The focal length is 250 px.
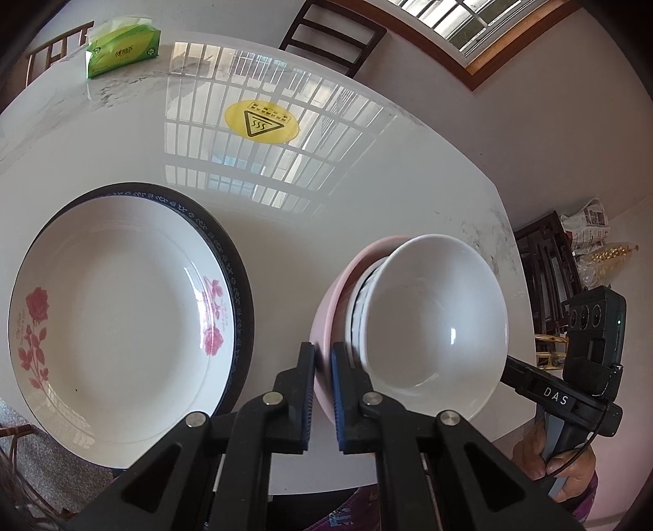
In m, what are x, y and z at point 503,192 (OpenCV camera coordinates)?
(1.337, -0.660, 1.401)

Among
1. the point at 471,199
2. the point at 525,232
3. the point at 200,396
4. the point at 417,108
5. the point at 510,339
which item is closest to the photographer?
the point at 200,396

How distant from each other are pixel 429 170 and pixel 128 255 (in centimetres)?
48.1

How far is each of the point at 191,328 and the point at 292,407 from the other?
111mm

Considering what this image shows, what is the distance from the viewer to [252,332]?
0.157 m

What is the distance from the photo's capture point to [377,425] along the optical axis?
0.067 m

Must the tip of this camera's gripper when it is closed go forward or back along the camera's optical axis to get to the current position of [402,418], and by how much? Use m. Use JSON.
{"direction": "back", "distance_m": 0.065}

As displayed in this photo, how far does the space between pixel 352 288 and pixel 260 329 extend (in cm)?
9.0

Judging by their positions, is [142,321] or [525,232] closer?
[142,321]

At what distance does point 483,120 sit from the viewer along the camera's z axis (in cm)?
92.7

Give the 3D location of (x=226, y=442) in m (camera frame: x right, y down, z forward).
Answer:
(-0.030, 0.050, 0.063)

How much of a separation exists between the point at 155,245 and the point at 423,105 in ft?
4.333

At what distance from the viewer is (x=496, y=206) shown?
57.2cm

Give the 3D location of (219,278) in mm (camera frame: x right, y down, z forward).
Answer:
(-63, -2, 146)

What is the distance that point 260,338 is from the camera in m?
0.184

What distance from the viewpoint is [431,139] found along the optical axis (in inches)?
19.51

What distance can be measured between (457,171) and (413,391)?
1.797 ft

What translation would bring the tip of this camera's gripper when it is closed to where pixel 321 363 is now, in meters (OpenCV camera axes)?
(0.000, 0.004, -0.015)

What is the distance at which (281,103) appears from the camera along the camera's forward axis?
0.962ft

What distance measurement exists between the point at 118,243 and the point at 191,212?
0.063 m

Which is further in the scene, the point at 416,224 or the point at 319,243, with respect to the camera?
the point at 416,224

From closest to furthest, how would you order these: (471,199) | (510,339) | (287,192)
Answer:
(287,192), (510,339), (471,199)

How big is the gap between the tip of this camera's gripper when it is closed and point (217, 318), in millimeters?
67

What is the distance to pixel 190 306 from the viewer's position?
0.508 ft

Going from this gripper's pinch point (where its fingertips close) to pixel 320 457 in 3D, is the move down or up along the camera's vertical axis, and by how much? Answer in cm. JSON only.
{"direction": "down", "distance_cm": 10.9}

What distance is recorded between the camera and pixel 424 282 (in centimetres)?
16.1
